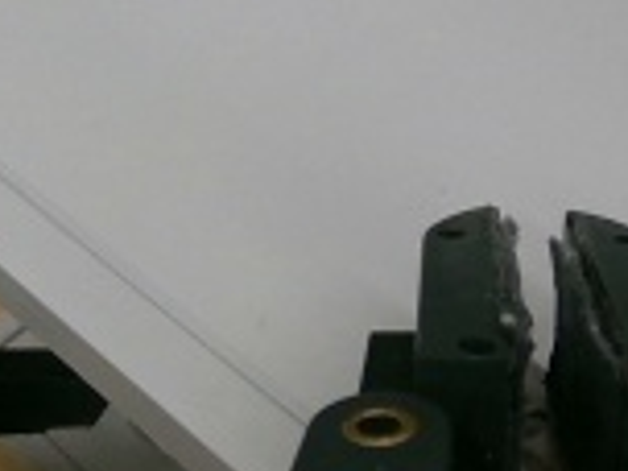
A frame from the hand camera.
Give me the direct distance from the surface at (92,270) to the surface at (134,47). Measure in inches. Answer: 1.8 in.
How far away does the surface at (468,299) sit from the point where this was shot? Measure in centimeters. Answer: 8.1 cm.
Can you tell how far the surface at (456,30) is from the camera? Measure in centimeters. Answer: 15.2 cm.
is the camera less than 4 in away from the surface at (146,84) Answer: Nope.
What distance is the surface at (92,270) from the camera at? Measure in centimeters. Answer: 11.8 cm.
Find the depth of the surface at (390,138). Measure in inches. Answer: 5.4 in.
